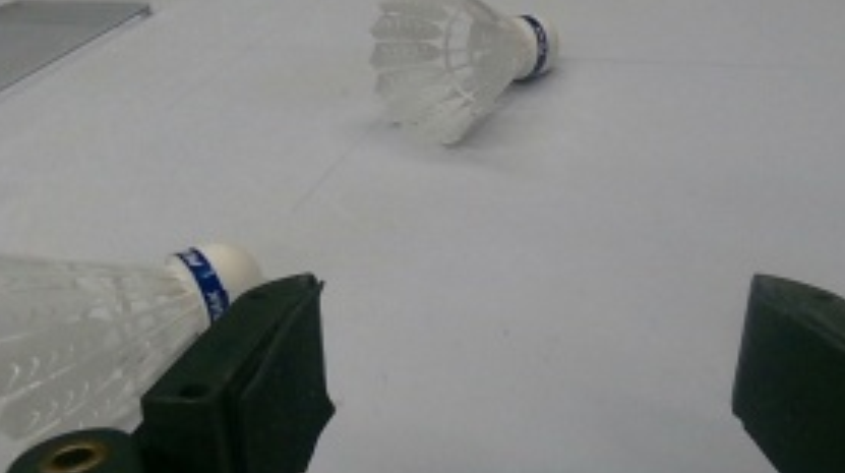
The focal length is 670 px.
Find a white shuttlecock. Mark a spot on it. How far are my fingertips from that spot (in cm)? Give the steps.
Where the fingertips would meet: at (530, 340), depth ≈ 11.2 cm
White shuttlecock: at (453, 50), depth ≈ 26.4 cm
Forward = object depth - fingertip depth = 26.4 - 11.2 = 15.2 cm
Right of the fingertips ≈ -1.9 cm
Down from the fingertips ≈ -10.7 cm
Distance = sqrt(forward^2 + right^2 + down^2) = sqrt(15.2^2 + (-1.9)^2 + (-10.7)^2) = 18.7 cm
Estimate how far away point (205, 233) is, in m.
0.24
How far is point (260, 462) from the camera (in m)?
0.07
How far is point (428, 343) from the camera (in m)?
0.18
